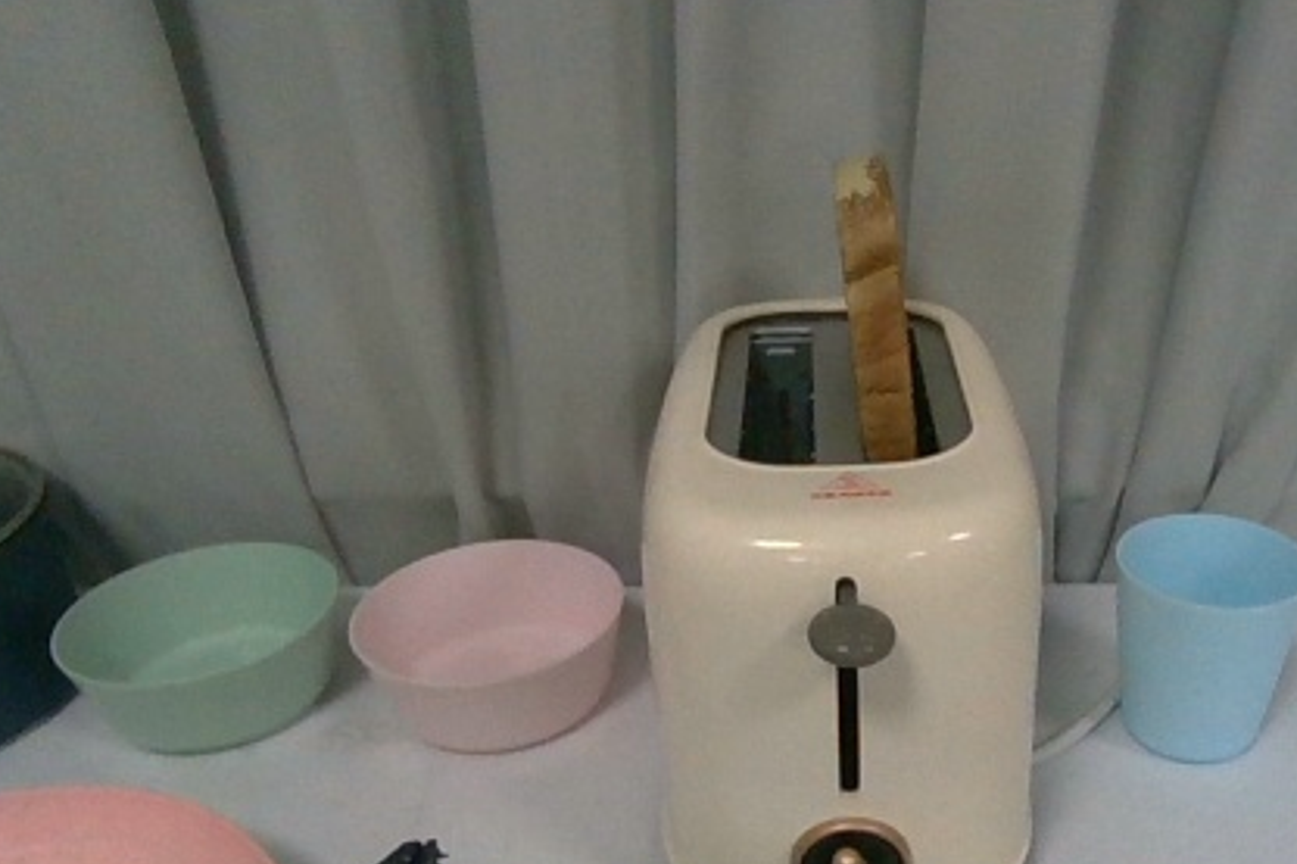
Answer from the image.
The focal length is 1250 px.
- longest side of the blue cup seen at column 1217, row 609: 100 mm
